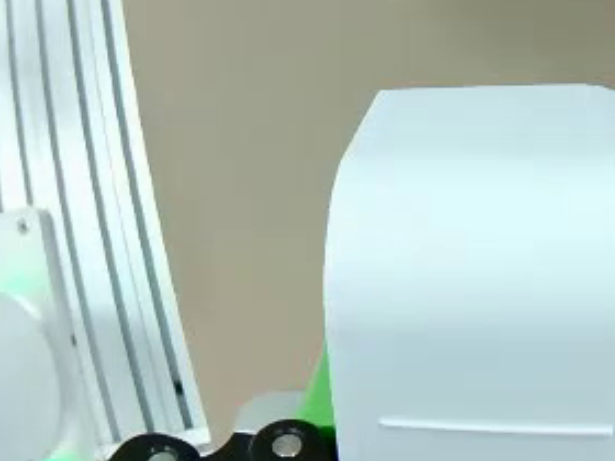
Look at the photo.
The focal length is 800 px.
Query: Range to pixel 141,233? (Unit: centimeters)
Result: 56.8
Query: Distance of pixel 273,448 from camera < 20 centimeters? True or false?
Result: True
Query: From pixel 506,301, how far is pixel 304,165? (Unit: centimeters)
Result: 29.9
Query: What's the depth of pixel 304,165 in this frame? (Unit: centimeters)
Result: 38.5
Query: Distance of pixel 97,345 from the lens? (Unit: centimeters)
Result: 57.3
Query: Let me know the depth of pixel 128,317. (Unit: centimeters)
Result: 56.8
